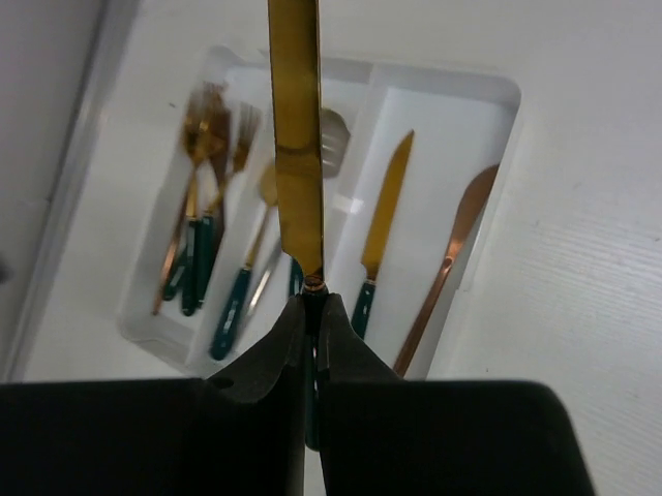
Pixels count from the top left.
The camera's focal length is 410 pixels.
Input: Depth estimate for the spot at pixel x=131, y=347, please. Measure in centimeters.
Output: Approx. 40.0 centimeters
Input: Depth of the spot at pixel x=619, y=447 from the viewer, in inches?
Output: Approx. 9.3 inches
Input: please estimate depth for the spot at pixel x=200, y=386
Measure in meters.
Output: Approx. 0.034 meters
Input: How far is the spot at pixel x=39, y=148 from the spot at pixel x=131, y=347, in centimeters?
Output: Approx. 33.2 centimeters
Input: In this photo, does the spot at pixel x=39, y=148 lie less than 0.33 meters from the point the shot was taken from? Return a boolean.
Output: False
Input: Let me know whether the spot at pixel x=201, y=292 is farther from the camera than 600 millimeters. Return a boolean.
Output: False
